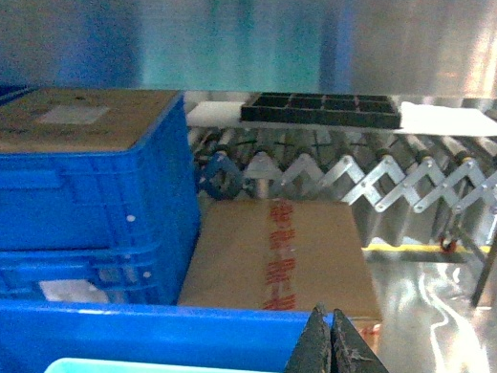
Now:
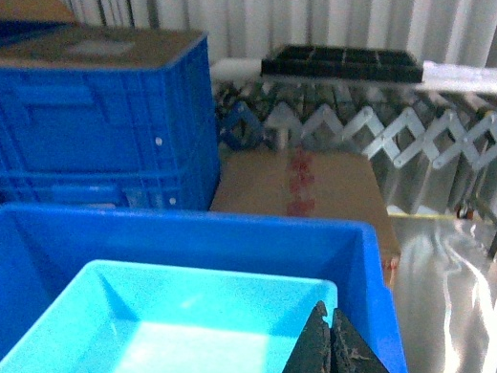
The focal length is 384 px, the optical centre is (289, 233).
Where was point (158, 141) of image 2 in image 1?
[130, 218]
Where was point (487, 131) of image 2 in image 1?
[466, 176]
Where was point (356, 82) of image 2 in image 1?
[335, 127]
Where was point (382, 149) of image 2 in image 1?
[363, 195]
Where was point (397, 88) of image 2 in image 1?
[376, 131]
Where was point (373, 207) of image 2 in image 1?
[353, 262]
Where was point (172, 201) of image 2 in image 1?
[146, 275]
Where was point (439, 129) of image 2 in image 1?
[418, 176]
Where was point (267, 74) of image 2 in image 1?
[246, 120]
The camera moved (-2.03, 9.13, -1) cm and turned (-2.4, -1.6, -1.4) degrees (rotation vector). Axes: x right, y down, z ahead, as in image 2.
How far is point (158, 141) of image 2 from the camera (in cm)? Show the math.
Match in image 1: (130, 218)
Lens distortion: small
Corrected for the turn = (130, 218) rotated by (2.4, 1.6, 1.4) degrees = (143, 198)
Disparity in y = 198 - 141 = 57 px
Pixels from centre = 198 - 233 = -35 px
Depth = (focal length * move down - pixels from centre * move ahead) / disparity = (384 * 9.13 - (-35) * (-1)) / 57 = (3505.92 - 35) / 57 = 3470.92 / 57 = 60.9 cm
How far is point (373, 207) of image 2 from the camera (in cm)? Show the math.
Match in image 1: (353, 262)
Lens distortion: small
Corrected for the turn = (353, 262) rotated by (2.4, 1.6, 1.4) degrees = (363, 248)
Disparity in y = 248 - 207 = 41 px
Pixels from centre = 248 - 233 = 15 px
Depth = (focal length * move down - pixels from centre * move ahead) / disparity = (384 * 9.13 - 15 * (-1)) / 41 = (3505.92 - (-15)) / 41 = 3520.92 / 41 = 85.9 cm
